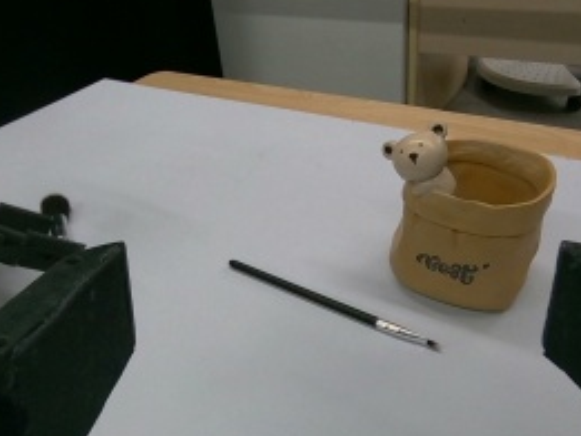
- Give the depth of the surface at [23, 401] relative to the camera.
- 0.060 m.
- how far away is the surface at [168, 239] from the camera in this shot
- 0.373 m.
- In terms of depth, which comes first from the camera: the surface at [72, 185] or the surface at [528, 12]?
- The surface at [72, 185].
- What's the depth to the surface at [495, 7]?
- 1.327 m.
- the surface at [234, 205] further from lens than the surface at [513, 107]
- No.
